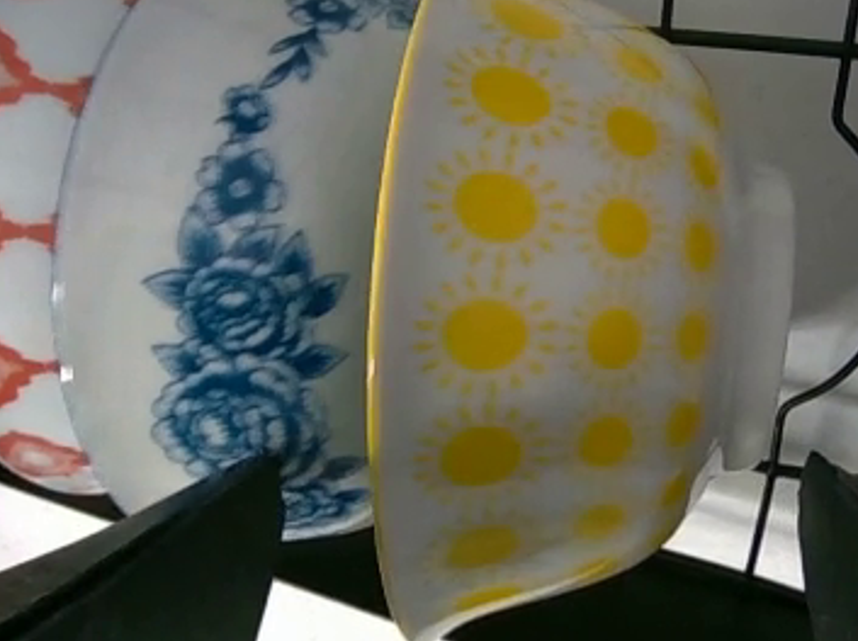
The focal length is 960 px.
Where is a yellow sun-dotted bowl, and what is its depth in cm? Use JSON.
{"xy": [550, 299], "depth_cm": 12.5}
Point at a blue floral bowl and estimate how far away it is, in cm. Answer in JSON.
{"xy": [224, 299], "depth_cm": 13.0}
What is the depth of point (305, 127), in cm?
13.3
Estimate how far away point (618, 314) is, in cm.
12.8
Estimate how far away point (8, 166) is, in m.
0.144
